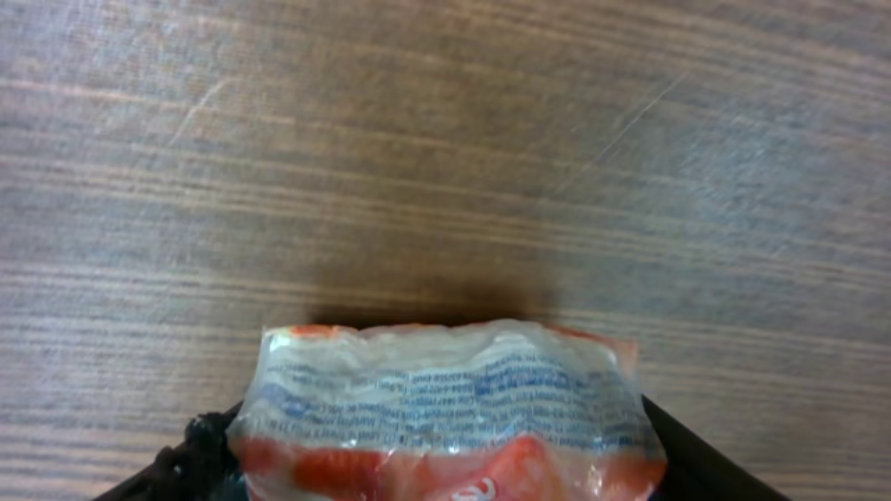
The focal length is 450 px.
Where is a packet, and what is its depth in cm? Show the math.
Location: (481, 411)
Endpoints: (241, 410), (642, 410)
Size in pixels = 642 - 241 = 401 px
Actual size ≈ 6.7 cm
Distance from the camera = focal length * actual size / size in pixels = 450 * 6.7 / 401 = 7.5 cm
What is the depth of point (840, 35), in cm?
9.3
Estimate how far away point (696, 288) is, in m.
0.11
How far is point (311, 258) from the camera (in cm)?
9.6
